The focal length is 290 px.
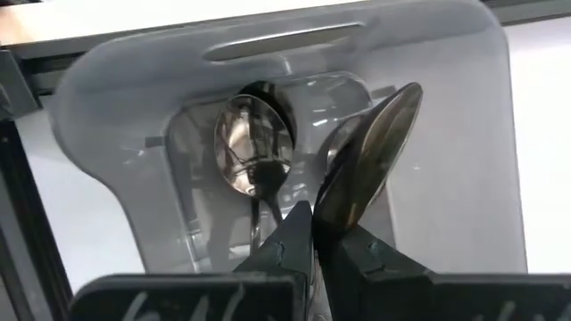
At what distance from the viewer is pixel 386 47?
0.167 metres

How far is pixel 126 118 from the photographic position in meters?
0.137

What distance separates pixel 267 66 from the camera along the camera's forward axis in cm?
14.8

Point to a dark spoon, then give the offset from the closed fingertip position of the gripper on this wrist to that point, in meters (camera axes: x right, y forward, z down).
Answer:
[368, 156], offset (0.011, -0.032, -0.021)

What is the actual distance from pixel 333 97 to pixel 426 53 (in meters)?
0.064

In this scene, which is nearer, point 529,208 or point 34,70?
point 34,70

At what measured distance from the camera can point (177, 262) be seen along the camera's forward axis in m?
0.157

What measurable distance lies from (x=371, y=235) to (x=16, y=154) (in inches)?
6.23

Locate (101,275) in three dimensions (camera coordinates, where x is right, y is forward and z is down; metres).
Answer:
(-0.096, 0.148, 0.058)

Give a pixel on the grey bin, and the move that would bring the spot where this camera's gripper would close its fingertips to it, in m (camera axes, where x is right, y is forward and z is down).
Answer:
(446,134), offset (0.090, 0.072, -0.037)

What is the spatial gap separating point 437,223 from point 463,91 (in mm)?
86

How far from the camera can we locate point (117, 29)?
0.453 feet

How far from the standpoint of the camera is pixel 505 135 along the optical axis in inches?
7.53

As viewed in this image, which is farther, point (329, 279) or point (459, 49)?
point (459, 49)

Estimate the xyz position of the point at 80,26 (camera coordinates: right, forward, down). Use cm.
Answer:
(-9.8, 13.5, -6.5)

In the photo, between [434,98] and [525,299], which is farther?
[434,98]

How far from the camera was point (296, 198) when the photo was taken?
0.167m

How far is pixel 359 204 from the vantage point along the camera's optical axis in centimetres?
7.8

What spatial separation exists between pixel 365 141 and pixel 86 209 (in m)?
0.142
